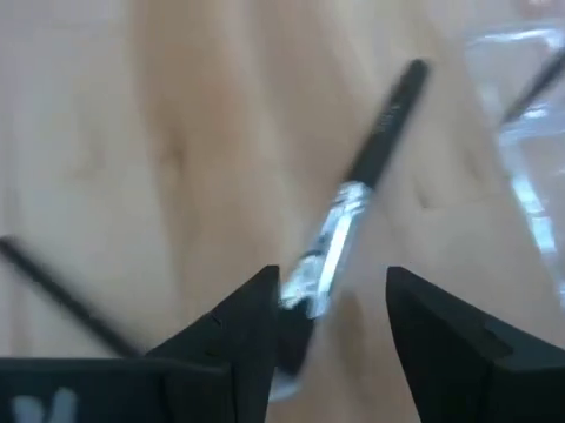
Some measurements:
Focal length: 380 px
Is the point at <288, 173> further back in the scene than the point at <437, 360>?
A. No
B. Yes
B
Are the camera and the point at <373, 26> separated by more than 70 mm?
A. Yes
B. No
A
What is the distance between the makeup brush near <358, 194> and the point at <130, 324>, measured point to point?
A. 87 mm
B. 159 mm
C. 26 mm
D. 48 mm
A
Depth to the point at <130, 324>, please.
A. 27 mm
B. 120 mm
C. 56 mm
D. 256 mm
B
